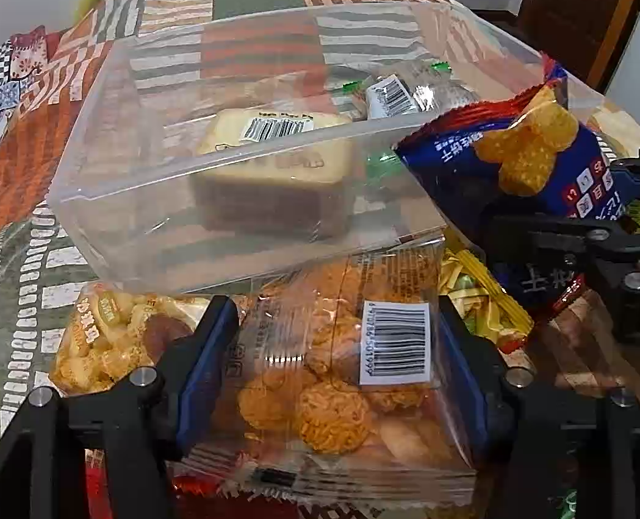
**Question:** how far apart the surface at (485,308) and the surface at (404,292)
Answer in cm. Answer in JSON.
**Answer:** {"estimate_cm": 3.7}

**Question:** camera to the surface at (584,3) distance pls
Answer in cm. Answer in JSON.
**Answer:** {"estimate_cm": 122.3}

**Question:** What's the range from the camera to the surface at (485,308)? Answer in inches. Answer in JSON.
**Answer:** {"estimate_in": 4.8}

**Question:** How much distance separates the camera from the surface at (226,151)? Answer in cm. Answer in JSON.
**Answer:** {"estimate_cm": 11.4}

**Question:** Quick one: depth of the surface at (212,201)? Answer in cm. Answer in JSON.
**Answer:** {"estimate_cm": 12.3}

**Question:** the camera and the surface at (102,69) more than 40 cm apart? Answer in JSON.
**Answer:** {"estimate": false}

